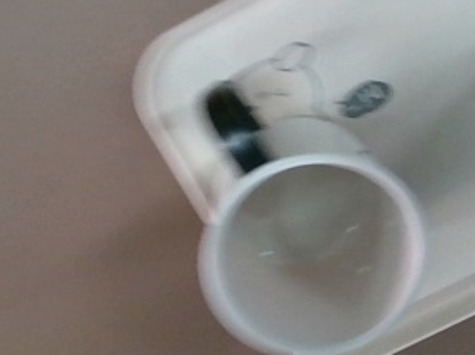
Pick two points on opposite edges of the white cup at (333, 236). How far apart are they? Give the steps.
True size ≈ 9.2 cm
Edges: (209, 224), (423, 246)
Size in the image = sqrt((423 - 209)^2 + (246 - 224)^2) = 215 px
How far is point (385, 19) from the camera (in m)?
0.341
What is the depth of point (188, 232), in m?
0.372
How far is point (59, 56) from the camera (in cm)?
34.0
